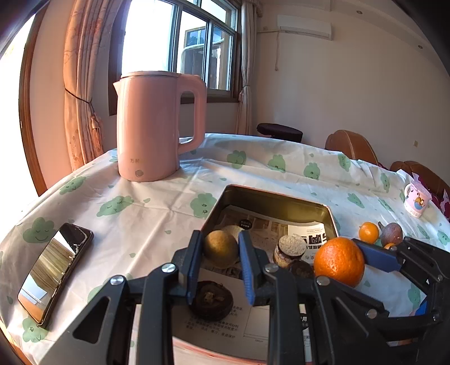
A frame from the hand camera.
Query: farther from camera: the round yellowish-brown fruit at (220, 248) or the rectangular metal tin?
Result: the rectangular metal tin
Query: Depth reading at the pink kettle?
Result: 28 cm
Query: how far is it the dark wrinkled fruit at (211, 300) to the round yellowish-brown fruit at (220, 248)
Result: 5 cm
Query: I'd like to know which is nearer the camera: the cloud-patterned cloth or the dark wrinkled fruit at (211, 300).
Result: the dark wrinkled fruit
